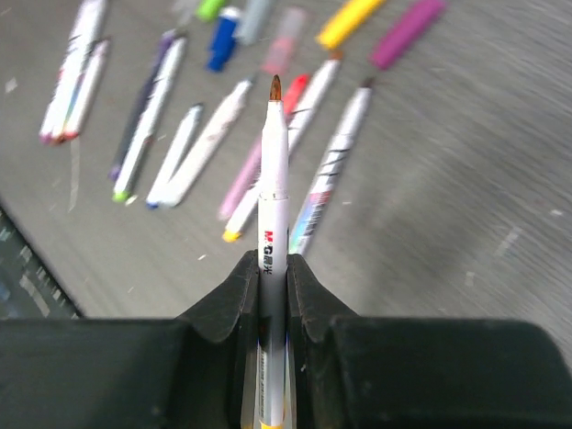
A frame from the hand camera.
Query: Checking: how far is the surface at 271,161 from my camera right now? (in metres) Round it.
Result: Estimated at 0.11 metres.
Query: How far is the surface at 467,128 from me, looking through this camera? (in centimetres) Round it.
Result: Close to 19 centimetres.
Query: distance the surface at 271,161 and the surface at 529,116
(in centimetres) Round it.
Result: roughly 14 centimetres
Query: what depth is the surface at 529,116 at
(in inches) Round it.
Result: 7 inches or so.
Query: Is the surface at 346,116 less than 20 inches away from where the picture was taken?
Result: yep
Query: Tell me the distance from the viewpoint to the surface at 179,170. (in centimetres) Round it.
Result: The depth is 25 centimetres.
